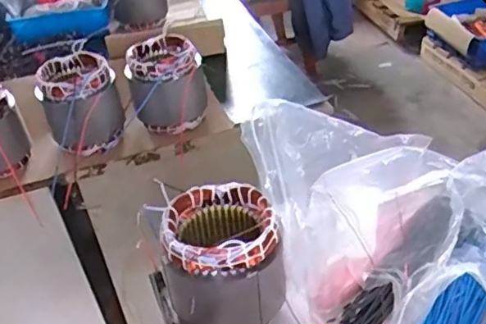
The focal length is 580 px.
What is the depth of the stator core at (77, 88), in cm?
119.1
